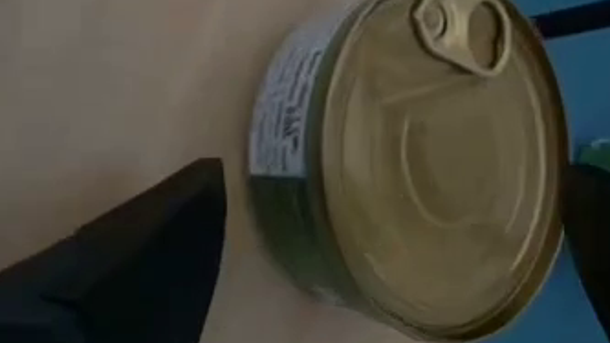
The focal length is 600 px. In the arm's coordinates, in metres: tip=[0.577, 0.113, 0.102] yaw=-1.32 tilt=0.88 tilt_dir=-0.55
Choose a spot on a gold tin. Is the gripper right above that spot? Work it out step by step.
Gold tin: at (420, 162)
Going straight down, the gripper lands at: (348, 196)
Offset right in the picture ≈ 0.019 m
Offset up in the picture ≈ 0.007 m
Picture right, in the arm's axes = (cos(yaw), sin(yaw)) = (cos(-1.32), sin(-1.32)) = (0.248, -0.969)
Picture up, in the arm's axes = (-sin(yaw), cos(yaw)) = (0.969, 0.248)
Move = offset right * picture right + offset up * picture up = 0.019 * (0.248, -0.969) + 0.007 * (0.969, 0.248) = (0.011, -0.017) m
Target = tip + move = (0.577, 0.113) + (0.011, -0.017) = (0.588, 0.096) m
Length of the move = sqrt(0.011^2 + (-0.017)^2) = 0.02025 m
Lined up (within 0.02 m)? 0.02025 >= 0.02, so no
